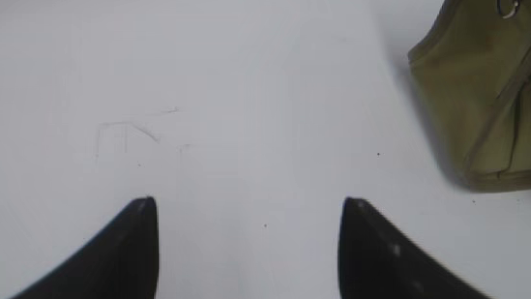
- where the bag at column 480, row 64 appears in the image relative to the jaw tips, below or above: above
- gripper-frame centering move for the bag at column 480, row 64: right by 18.1 centimetres, down by 2.5 centimetres
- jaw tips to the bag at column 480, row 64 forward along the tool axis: 25.8 centimetres
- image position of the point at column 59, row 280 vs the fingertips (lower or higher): lower
